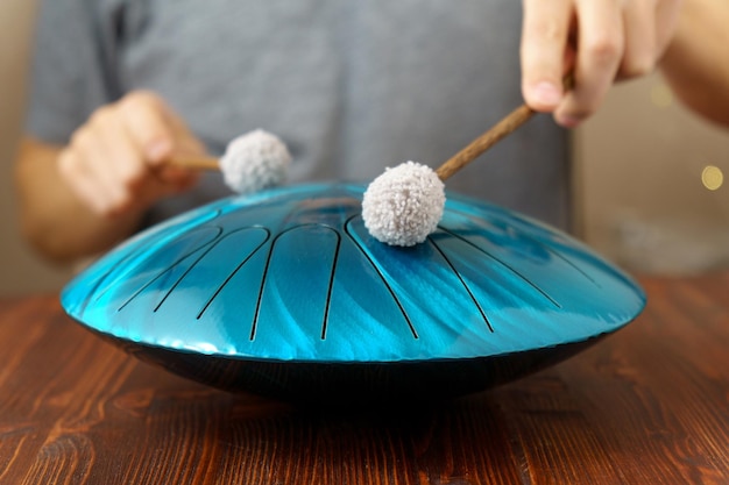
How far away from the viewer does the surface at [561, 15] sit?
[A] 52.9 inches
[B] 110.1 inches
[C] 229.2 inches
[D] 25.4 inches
D
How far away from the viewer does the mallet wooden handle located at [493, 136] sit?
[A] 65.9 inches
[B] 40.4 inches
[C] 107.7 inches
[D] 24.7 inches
D
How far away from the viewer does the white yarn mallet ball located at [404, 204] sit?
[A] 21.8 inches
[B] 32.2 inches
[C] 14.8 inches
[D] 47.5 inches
A
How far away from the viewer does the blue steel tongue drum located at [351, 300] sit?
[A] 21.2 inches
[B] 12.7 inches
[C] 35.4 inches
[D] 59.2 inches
A
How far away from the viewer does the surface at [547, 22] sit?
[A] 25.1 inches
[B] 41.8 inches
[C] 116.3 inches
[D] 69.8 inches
A
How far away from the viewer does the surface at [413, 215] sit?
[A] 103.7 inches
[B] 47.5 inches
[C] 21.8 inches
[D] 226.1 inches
C
